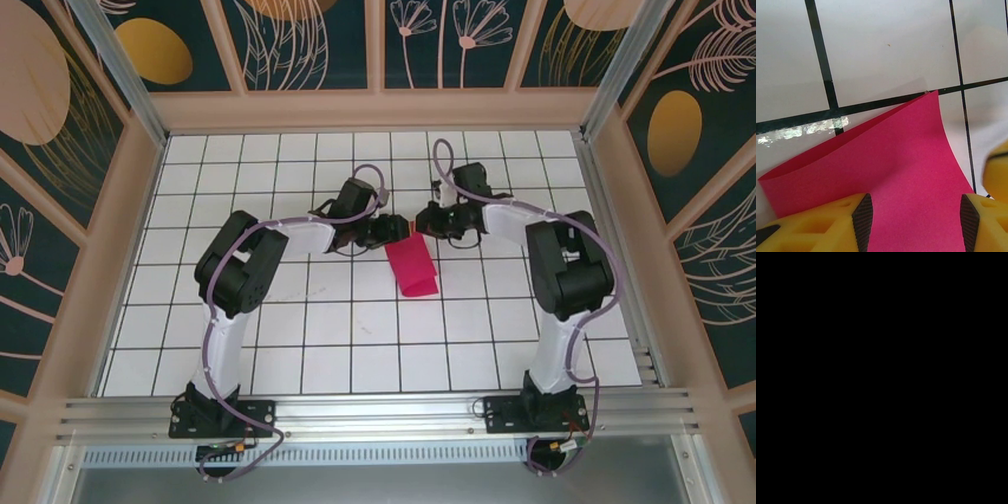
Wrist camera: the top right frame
**Please report the distance between the fingertips and the paper @ [899, 179]. [mm]**
20 millimetres.

